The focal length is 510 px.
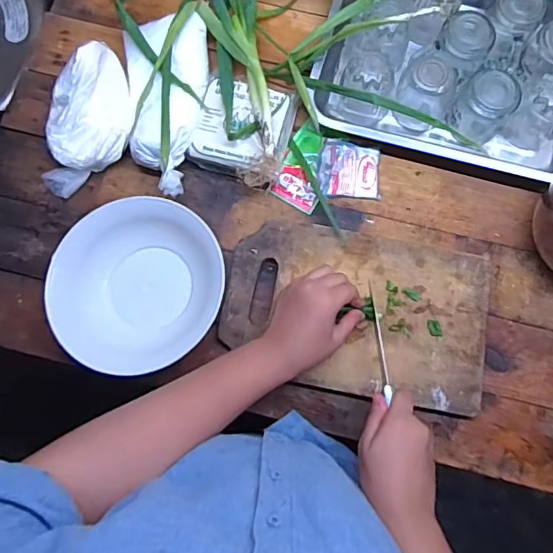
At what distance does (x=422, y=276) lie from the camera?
1.941ft

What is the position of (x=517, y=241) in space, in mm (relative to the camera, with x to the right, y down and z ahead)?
(298, -45, 603)

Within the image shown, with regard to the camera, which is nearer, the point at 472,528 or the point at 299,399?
the point at 299,399

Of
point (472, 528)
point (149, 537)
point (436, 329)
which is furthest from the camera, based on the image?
point (472, 528)

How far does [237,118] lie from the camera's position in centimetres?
59.9

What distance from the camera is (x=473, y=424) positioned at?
1.922ft

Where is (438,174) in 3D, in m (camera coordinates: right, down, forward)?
(0.207, -0.131, 0.616)

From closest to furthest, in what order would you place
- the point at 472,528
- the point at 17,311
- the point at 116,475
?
the point at 116,475
the point at 17,311
the point at 472,528

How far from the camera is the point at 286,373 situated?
20.47 inches

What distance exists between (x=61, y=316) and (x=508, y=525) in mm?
1191

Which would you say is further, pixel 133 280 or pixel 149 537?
pixel 133 280

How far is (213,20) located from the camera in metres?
0.61

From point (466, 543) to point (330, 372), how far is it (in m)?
0.95

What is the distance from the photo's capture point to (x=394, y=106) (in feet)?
1.84

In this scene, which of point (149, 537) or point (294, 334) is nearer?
point (149, 537)

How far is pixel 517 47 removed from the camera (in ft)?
1.86

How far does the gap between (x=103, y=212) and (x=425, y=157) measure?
0.39 meters

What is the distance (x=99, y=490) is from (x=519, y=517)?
3.911ft

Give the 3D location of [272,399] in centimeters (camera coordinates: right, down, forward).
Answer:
(-0.2, 13.6, 61.5)

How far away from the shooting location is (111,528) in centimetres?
30.4

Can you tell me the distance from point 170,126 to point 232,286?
0.661 feet

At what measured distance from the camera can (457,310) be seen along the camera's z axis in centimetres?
58.5

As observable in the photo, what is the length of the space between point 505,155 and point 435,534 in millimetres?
476
